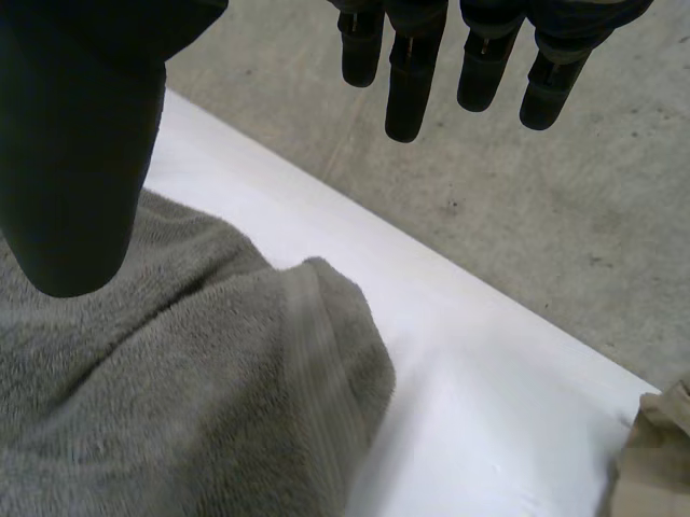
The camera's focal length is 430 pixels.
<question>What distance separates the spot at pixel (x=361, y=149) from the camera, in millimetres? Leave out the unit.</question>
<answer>680</answer>
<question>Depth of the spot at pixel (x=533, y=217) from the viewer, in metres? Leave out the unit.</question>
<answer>0.588</answer>
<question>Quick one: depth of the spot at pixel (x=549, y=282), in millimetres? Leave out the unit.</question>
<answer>598</answer>
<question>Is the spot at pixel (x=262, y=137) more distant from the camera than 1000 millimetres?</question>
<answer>No</answer>
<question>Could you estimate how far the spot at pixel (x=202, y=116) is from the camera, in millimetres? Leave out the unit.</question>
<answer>752</answer>
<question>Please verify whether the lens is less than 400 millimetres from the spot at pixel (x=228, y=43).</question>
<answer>No</answer>
